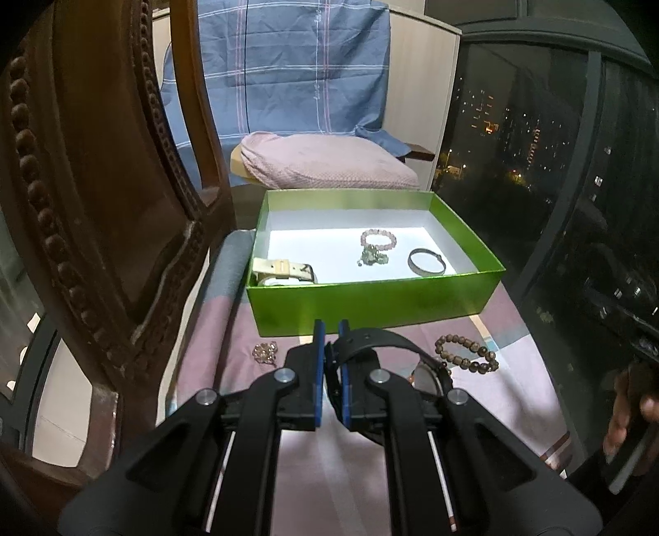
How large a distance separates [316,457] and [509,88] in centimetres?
120.9

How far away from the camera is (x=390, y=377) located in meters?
0.07

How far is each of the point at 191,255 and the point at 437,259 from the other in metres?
0.33

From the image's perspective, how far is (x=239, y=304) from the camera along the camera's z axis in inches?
10.76

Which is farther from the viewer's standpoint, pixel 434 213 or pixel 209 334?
pixel 434 213

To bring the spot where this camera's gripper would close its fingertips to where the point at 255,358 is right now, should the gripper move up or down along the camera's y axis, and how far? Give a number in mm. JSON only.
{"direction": "down", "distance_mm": 58}

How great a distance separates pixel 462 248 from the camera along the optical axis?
31.9 cm

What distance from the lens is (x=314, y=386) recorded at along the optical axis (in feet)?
0.24

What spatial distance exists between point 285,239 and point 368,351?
0.31m

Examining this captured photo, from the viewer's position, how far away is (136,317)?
128 millimetres

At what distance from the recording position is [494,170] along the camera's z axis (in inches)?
32.99

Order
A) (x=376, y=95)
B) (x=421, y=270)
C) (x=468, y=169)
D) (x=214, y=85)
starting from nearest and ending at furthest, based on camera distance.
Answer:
(x=421, y=270) < (x=214, y=85) < (x=376, y=95) < (x=468, y=169)

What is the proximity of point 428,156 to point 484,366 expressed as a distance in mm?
924

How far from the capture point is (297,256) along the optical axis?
354 mm

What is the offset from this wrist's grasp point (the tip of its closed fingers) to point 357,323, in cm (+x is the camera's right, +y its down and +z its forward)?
(2.8, 2.7, 11.9)

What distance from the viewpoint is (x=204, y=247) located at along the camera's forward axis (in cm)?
24.6

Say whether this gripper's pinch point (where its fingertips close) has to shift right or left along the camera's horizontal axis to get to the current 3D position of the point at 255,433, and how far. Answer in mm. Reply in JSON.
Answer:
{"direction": "left", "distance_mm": 18}

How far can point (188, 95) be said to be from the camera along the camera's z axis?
0.22 meters

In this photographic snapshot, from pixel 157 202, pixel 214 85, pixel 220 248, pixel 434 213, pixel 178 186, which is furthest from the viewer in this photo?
pixel 214 85

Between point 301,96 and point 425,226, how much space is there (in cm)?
78.7

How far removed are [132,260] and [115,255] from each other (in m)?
0.02

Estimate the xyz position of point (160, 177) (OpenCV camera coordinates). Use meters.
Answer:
(-0.143, -0.072, 0.172)

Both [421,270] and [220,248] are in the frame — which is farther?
[421,270]

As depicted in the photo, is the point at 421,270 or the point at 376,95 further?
the point at 376,95

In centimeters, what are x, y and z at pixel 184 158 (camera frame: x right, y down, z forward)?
(-50.7, -36.2, 72.8)

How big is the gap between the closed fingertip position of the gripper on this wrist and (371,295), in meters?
0.10

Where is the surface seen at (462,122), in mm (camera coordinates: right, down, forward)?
(645, -673, 964)
